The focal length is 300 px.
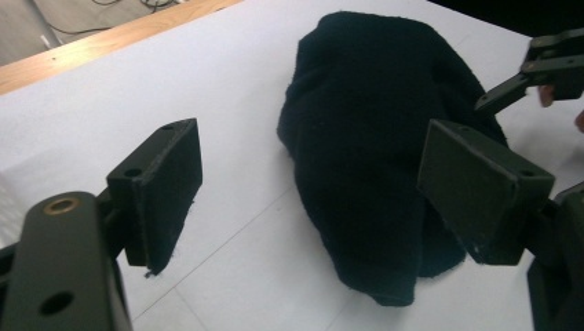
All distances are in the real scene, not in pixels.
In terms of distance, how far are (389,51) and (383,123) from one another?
0.063 metres

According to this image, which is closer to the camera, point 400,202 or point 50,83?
point 400,202

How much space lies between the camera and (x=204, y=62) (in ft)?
1.205

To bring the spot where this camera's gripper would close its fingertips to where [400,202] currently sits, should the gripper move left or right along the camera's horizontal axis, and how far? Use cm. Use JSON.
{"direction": "right", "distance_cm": 5.9}

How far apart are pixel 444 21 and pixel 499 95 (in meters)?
0.293

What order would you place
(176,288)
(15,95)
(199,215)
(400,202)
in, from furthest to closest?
(15,95) > (199,215) > (176,288) > (400,202)

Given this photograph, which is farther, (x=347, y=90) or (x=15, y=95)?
(x=15, y=95)

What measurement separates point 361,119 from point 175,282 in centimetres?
16.8

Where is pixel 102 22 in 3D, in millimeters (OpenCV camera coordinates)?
(-1046, -788, 1636)

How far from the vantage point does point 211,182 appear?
258 millimetres

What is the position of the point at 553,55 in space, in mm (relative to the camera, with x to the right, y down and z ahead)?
(194, -81, 220)

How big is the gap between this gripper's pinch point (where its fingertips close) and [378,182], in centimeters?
8.6

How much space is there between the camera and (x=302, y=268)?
0.216 meters

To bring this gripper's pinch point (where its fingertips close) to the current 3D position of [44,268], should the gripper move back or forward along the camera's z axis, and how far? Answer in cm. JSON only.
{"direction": "back", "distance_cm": 5.7}

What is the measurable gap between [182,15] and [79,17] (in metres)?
1.665

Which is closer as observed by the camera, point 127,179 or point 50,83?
point 127,179

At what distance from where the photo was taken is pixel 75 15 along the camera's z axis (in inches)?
65.67

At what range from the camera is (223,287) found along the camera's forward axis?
0.205 metres

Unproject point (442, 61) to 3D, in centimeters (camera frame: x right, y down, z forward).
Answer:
(11.4, -7.9, 22.5)

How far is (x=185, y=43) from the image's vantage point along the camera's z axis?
0.391 meters

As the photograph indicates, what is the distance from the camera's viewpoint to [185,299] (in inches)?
7.84

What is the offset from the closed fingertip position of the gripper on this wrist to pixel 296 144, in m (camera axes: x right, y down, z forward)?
(-0.001, -0.011, 0.112)

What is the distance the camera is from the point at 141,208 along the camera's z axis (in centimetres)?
6.9

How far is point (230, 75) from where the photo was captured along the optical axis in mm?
354

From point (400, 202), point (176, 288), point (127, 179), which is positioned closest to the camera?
point (127, 179)

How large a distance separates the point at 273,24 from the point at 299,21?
3.9 centimetres

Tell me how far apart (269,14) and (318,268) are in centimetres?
38.4
